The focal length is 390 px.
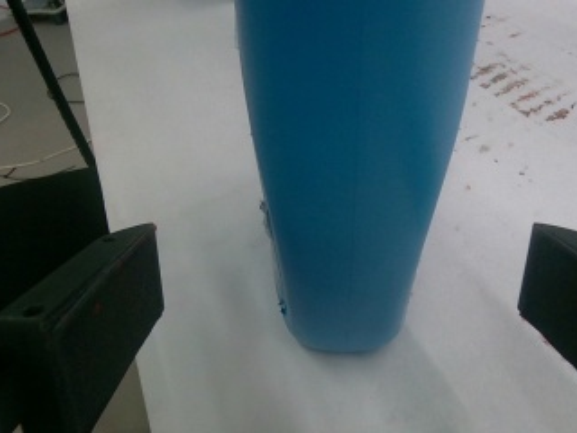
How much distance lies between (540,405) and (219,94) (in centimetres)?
28.5

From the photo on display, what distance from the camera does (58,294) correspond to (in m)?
0.066

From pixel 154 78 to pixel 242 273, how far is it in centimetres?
22.9

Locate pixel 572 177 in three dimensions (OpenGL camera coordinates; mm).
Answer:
(165, 23, -220)

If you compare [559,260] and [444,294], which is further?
[444,294]

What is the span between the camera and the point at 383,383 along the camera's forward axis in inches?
6.03

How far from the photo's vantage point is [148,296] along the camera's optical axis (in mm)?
91

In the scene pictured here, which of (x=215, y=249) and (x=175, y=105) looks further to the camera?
(x=175, y=105)

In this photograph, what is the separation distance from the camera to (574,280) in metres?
0.078

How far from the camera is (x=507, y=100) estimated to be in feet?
0.904

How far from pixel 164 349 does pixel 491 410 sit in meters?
0.134

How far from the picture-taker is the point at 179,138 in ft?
0.931

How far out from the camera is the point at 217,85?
0.327 metres

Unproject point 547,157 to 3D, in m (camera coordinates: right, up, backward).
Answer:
(0.159, 0.036, -0.234)

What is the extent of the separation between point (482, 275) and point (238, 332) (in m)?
0.117

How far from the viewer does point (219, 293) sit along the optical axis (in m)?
0.191

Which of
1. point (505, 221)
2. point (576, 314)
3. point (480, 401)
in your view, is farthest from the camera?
point (505, 221)

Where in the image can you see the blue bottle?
(356,163)
